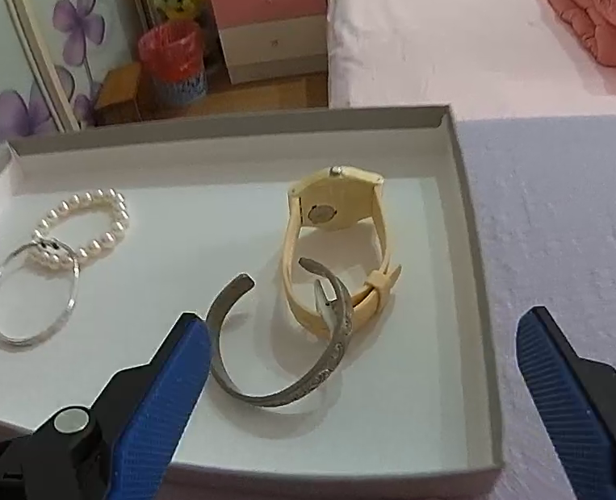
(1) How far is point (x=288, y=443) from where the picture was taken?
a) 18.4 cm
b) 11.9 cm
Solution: a
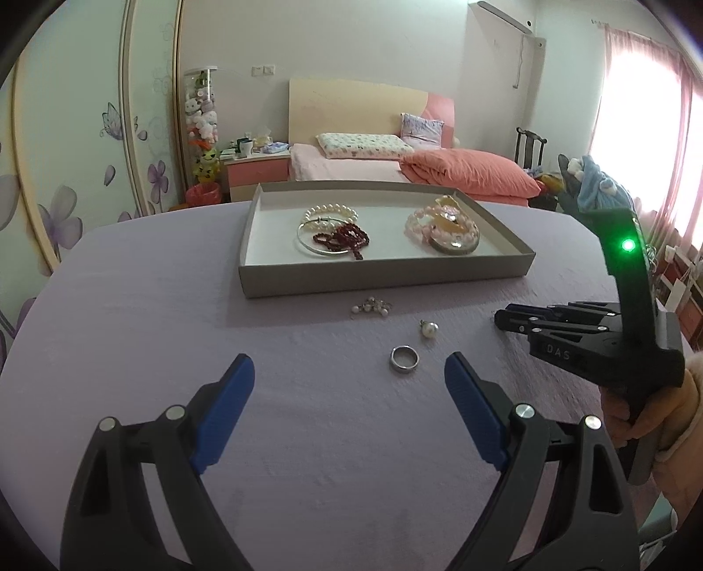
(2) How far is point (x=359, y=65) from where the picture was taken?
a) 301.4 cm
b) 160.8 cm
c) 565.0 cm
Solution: b
